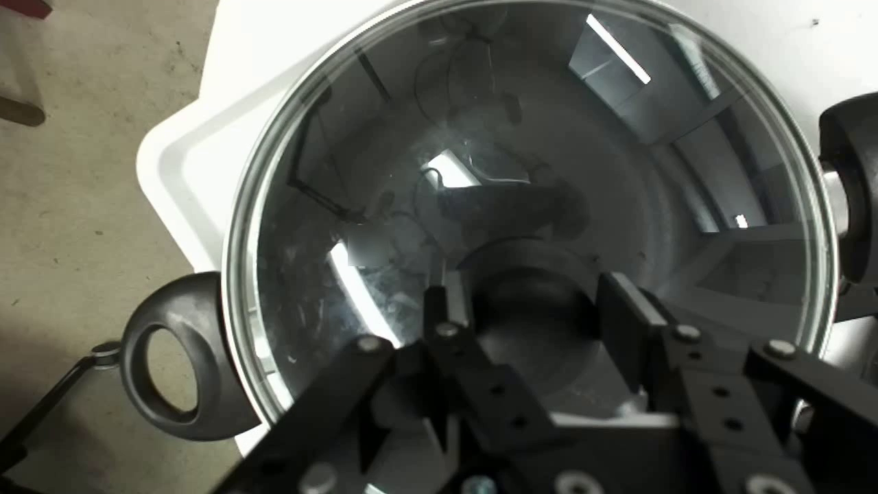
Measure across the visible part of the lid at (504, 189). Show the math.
Actual size ≈ 24.7 cm
Edges: (231, 227), (806, 149)
Size in the image = √((806 − 231)² + (227 − 149)²) = 580 px
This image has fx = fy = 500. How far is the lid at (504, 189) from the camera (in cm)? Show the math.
Distance from the camera = focal length × actual size / size in the image = 500 × 24.7 / 580 = 21.3 cm
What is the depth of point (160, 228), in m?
1.150
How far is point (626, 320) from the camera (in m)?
0.145
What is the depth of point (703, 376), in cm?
10.1
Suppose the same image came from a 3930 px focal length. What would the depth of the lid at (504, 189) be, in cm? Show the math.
Distance from the camera = focal length × actual size / size in the image = 3930 × 24.7 / 580 = 167.4 cm
